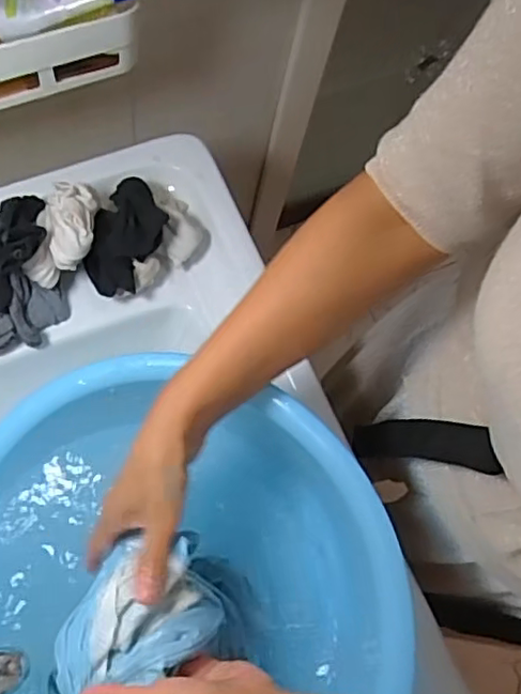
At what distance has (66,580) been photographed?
1.757 feet

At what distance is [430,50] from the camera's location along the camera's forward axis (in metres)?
1.129

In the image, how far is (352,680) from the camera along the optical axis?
0.534 meters

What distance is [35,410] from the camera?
1.702ft

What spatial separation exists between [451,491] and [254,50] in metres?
0.539

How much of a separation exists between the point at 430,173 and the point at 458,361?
178mm

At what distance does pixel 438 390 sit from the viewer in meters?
0.501

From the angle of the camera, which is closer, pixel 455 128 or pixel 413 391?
pixel 455 128

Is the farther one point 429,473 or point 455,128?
point 429,473

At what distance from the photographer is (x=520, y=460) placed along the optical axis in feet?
1.044

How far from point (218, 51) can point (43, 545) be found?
0.554 meters

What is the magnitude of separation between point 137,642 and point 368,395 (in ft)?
1.162

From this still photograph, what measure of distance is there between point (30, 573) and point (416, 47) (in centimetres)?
101.4

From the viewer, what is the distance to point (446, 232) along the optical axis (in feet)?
1.256

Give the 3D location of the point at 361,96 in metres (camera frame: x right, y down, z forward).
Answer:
(0.174, -0.447, 1.162)

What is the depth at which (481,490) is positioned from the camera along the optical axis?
0.470m

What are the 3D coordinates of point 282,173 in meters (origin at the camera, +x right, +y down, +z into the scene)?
(0.032, -0.279, 1.036)

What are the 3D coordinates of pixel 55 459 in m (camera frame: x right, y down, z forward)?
(-0.182, 0.098, 0.552)

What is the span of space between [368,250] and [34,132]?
1.568 feet

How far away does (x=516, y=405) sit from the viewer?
0.307 m
